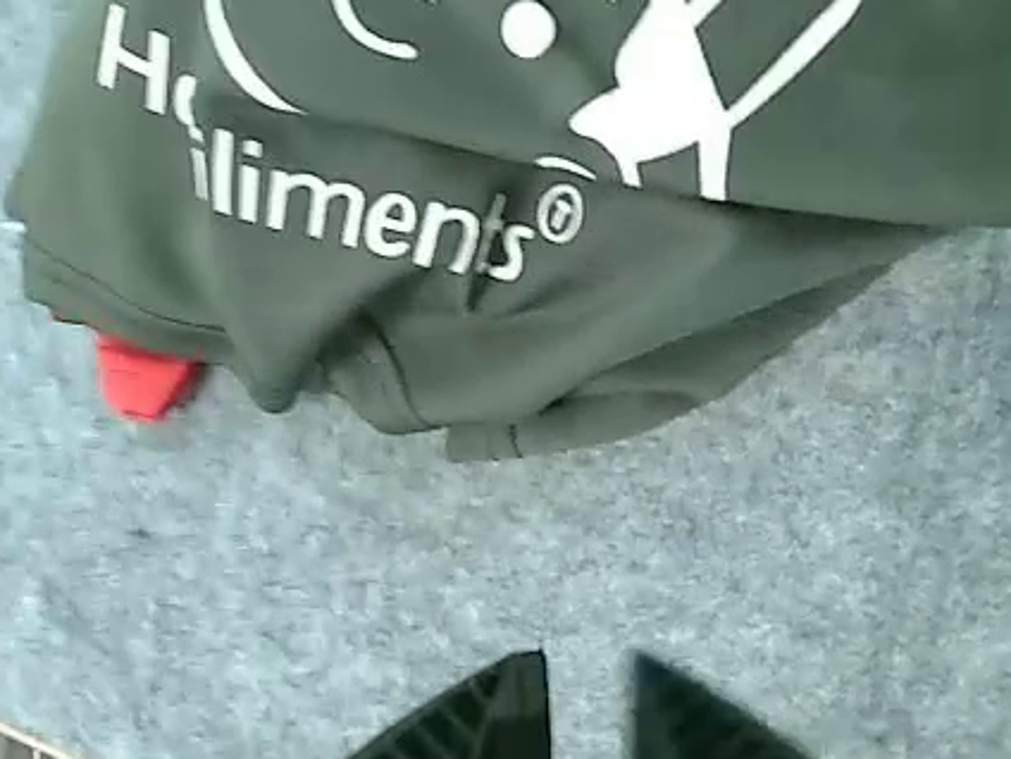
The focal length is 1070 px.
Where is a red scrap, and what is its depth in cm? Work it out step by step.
Position in the image: (141, 375)
Opposite edges: (135, 420), (152, 352)
Apparent size = √((152 − 135)² + (420 − 352)²) = 70 px
Real size ≈ 1.9 cm
Distance from the camera = focal length × real size / apparent size = 1070 × 1.9 / 70 = 29.0 cm
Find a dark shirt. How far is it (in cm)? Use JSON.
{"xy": [568, 163], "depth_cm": 21.1}
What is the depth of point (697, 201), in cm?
21.1
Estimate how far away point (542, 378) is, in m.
0.232
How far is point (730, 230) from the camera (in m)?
0.209
